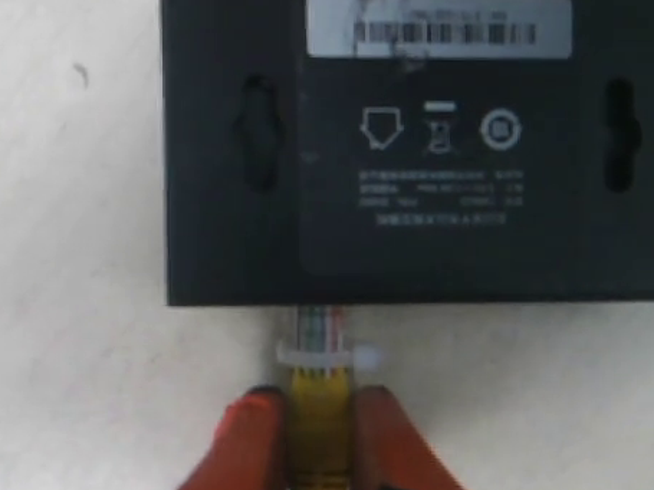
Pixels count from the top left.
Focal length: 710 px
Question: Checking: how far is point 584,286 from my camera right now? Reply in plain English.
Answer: The estimated depth of point 584,286 from the camera is 11.0 cm.

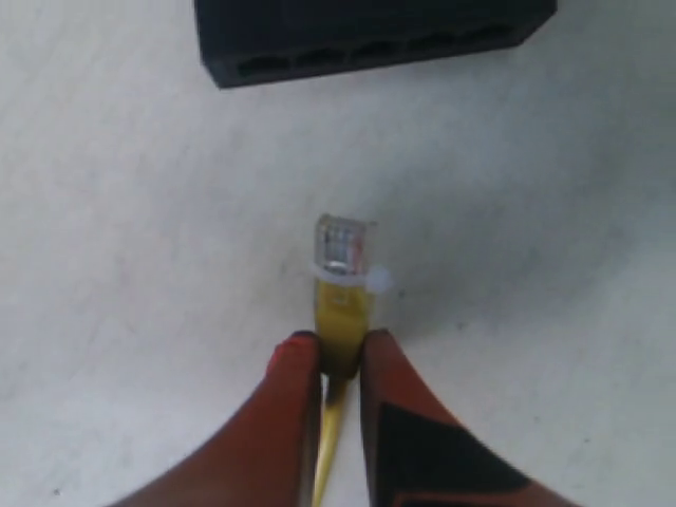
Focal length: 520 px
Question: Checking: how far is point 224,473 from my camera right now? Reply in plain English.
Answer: The estimated depth of point 224,473 from the camera is 6.5 cm.

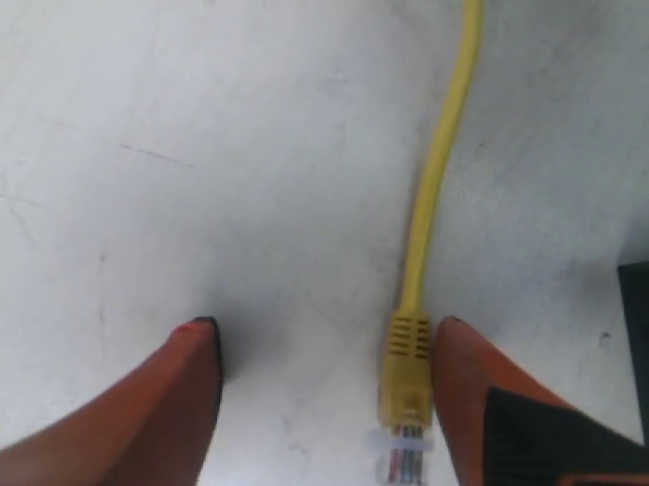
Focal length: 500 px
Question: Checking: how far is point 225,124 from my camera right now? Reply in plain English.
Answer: The estimated depth of point 225,124 from the camera is 13.1 cm.

